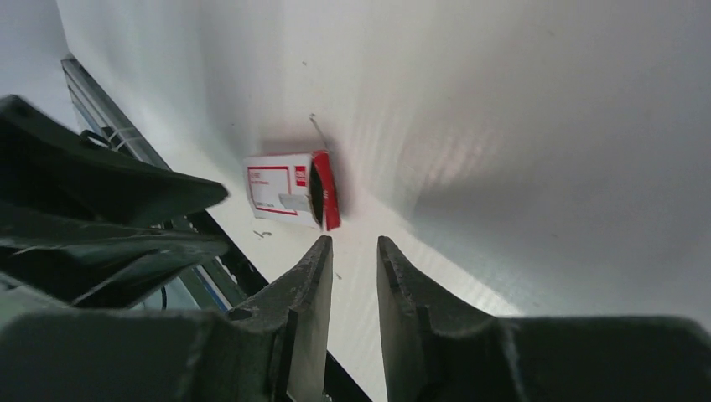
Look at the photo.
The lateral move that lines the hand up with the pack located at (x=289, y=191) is 1.3 inches left.
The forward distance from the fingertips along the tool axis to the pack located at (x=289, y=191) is 1.6 inches.
